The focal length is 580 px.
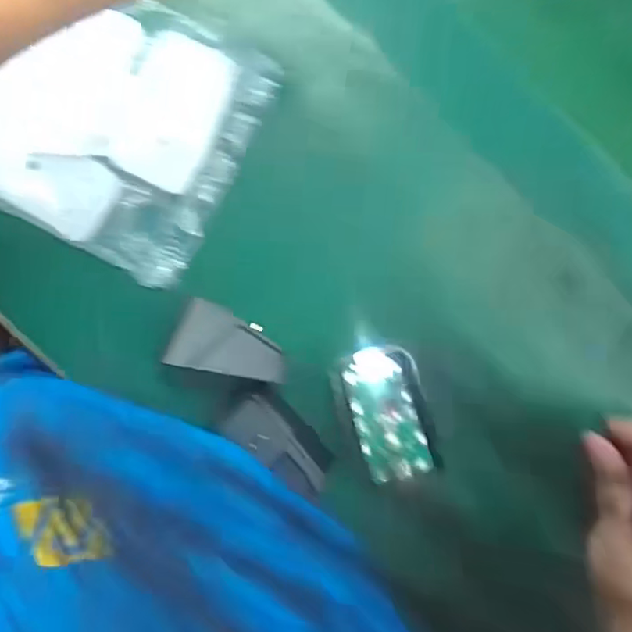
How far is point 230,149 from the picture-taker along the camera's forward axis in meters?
0.31

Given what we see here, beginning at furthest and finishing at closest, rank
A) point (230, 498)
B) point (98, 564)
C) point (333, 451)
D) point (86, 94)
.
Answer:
point (333, 451) > point (86, 94) > point (230, 498) > point (98, 564)

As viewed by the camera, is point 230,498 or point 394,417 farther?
point 394,417

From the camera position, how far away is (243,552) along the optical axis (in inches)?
9.01

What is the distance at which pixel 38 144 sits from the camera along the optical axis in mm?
277

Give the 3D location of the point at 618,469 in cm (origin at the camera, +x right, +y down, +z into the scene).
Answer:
(16.0, 8.1, 34.1)

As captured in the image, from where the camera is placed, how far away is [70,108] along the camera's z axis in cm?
28.0

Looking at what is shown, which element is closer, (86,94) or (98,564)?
(98,564)

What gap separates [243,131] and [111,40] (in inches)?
3.29

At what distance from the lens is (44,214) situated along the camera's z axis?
289 mm

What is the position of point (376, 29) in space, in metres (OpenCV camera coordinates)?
(0.036, -0.169, 0.335)

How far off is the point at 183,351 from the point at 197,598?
111 millimetres

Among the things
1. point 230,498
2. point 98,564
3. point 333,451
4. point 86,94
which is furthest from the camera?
point 333,451

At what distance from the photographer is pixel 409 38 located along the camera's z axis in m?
0.34

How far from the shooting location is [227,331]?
0.29m

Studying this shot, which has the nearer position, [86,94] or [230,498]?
[230,498]

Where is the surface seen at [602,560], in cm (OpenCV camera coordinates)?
(14.1, 12.1, 31.9)

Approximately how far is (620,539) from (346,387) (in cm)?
15.1

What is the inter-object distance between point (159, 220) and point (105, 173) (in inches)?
1.49

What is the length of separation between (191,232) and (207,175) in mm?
32

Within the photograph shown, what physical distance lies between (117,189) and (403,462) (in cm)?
20.9

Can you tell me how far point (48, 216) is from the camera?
29.0 centimetres

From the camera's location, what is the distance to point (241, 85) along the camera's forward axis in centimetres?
30.1
